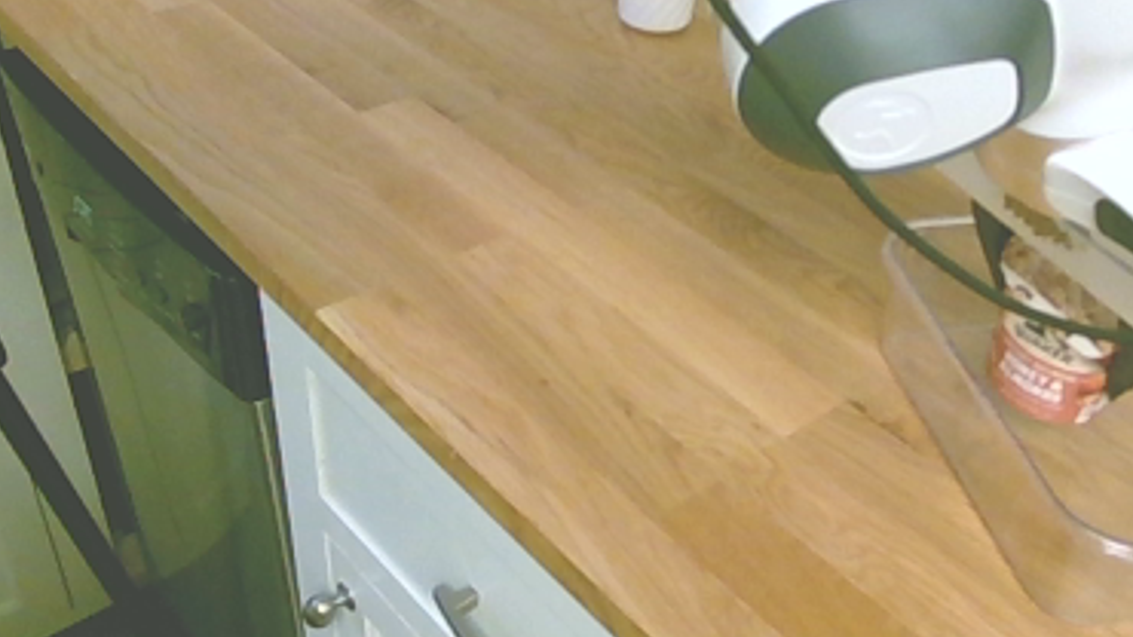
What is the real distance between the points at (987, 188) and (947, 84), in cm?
19.1
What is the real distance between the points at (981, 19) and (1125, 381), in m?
0.273
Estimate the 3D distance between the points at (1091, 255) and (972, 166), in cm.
7.7
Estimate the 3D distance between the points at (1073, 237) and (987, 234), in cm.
9.4
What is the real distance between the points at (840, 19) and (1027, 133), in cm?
11.3
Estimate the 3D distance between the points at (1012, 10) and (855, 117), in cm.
6.0
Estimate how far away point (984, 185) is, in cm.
57.6
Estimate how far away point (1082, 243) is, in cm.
52.8
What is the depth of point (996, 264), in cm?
63.9
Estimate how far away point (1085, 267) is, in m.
0.539
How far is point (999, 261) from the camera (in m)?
0.633
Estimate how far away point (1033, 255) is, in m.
0.637
